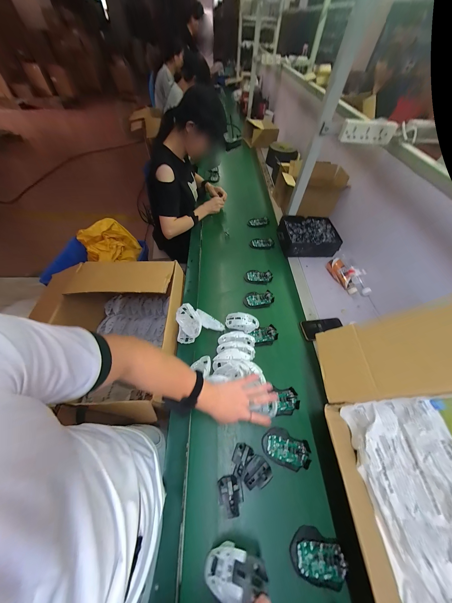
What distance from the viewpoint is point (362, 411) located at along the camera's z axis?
43.3 cm

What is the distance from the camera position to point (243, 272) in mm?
811

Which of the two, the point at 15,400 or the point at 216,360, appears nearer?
the point at 15,400

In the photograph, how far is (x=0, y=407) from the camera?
150mm

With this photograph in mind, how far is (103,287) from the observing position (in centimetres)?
77.1

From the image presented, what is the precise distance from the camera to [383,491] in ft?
1.212

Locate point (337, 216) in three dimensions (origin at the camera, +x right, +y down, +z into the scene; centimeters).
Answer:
(57.5, -44.0, 98.7)

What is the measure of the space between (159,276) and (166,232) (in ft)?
0.764

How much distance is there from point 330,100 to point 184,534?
1185 mm

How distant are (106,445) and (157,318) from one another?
0.569 meters

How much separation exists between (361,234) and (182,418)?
1143 millimetres

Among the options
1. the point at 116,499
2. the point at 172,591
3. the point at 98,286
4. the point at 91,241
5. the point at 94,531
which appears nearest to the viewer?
the point at 94,531

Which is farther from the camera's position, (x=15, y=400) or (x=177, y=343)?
(x=177, y=343)

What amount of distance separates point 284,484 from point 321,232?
913 mm

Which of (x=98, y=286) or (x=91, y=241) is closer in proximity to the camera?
(x=98, y=286)

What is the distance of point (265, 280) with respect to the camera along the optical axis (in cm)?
78.3

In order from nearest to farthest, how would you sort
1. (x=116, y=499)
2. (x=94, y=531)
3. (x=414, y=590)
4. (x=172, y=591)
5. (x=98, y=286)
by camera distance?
(x=94, y=531), (x=116, y=499), (x=414, y=590), (x=172, y=591), (x=98, y=286)

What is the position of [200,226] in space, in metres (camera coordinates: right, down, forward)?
(-0.126, -0.374, 0.959)

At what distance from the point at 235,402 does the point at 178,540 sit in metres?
0.288

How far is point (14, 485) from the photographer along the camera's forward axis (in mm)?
146

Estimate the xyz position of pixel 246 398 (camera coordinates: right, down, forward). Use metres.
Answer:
(0.048, 0.232, 0.456)

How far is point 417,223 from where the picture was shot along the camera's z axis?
0.835 m

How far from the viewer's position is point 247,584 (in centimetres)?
32.9
